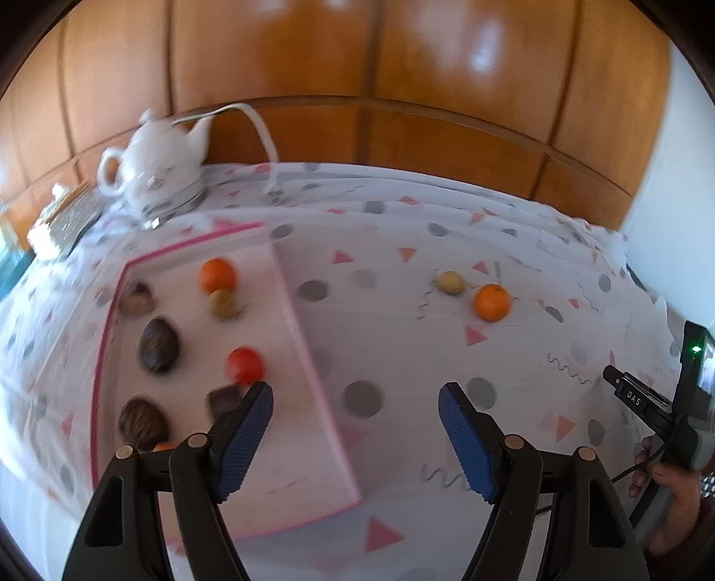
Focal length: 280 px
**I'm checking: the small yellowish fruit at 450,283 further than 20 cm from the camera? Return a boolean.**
true

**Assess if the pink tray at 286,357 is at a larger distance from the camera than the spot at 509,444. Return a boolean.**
true

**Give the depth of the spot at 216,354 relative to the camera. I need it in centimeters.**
20.9 cm

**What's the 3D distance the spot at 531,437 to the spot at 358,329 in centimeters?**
18.5 cm

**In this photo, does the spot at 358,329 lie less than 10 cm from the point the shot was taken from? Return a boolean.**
false

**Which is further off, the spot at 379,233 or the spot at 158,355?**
the spot at 379,233

